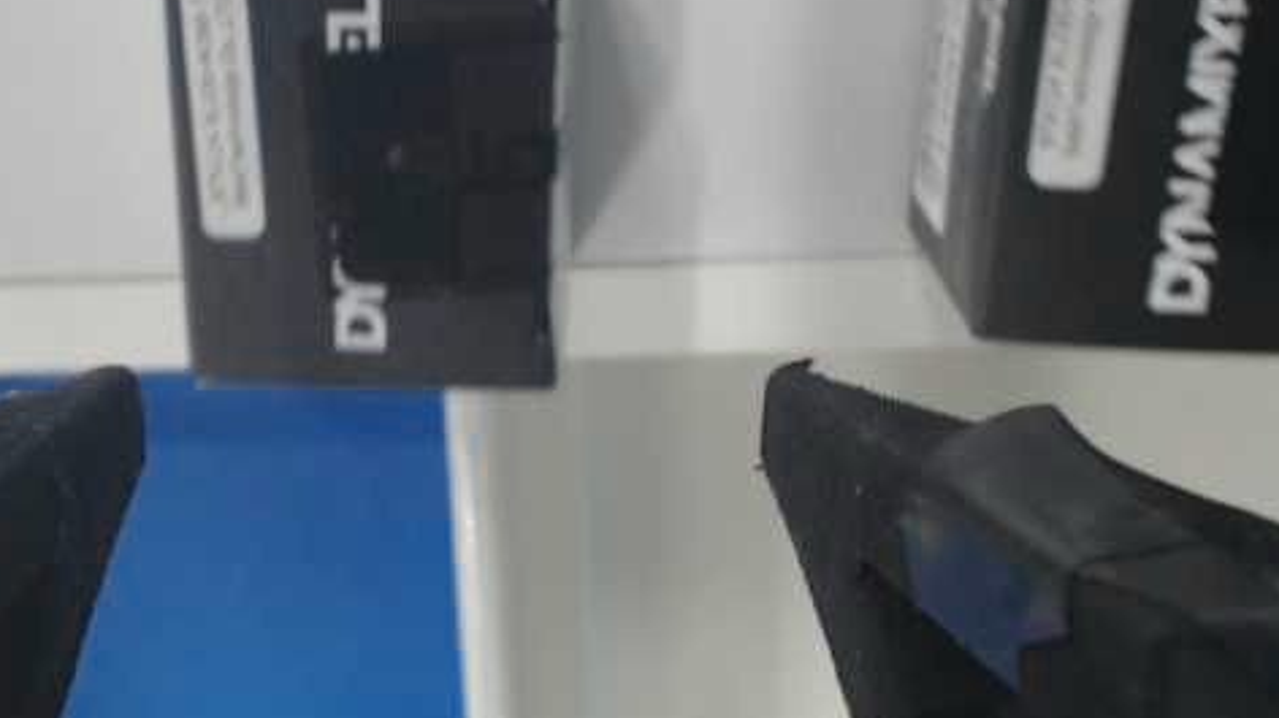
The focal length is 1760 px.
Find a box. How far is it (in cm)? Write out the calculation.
Pixel: (361, 172)
Edge pixels: (178, 136), (560, 140)
Span in the image = sqrt((560 - 178)^2 + (140 - 136)^2) = 382 px
Real span: about 4.7 cm
Distance = focal length * real span / span in the image = 1760 * 4.7 / 382 = 21.7 cm
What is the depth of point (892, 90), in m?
0.26
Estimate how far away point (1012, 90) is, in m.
0.21
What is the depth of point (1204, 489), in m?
0.36
